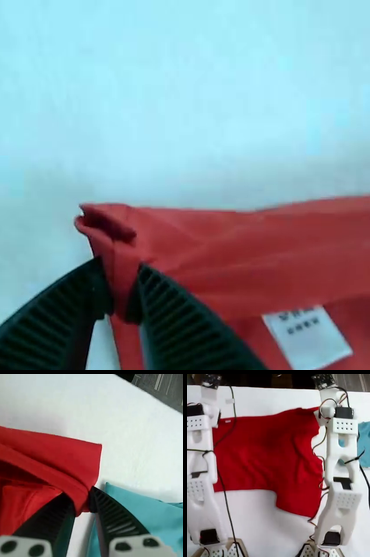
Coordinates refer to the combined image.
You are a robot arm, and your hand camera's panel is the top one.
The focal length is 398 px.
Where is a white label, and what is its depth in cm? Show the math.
Location: (305, 335)
Edges: (293, 311), (326, 366)
Apparent size = sqrt((326 - 293)**2 + (366 - 311)**2) = 64 px
Physical size ~ 2.9 cm
Distance from the camera = focal length * physical size / apparent size = 398 * 2.9 / 64 = 18.0 cm
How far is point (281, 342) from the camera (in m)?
0.188
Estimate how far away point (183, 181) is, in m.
0.215
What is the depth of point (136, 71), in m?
0.230
